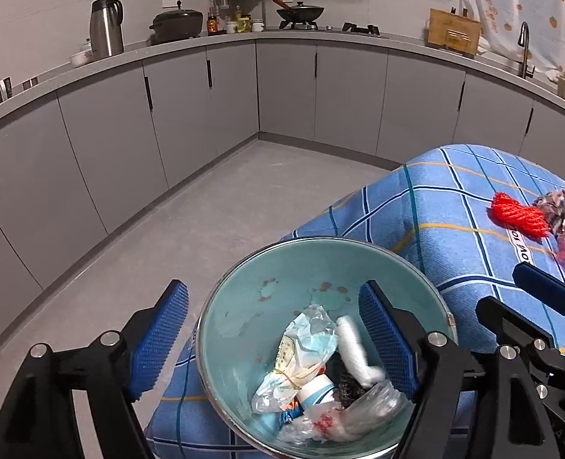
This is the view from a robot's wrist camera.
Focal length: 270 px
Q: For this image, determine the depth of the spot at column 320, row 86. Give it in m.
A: roughly 1.427 metres
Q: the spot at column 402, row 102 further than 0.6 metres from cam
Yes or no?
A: yes
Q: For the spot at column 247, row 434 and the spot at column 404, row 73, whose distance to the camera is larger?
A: the spot at column 404, row 73
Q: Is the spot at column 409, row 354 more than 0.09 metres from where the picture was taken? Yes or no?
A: no
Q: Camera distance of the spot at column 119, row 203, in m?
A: roughly 1.032 metres
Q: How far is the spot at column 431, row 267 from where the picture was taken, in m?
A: roughly 0.248 metres
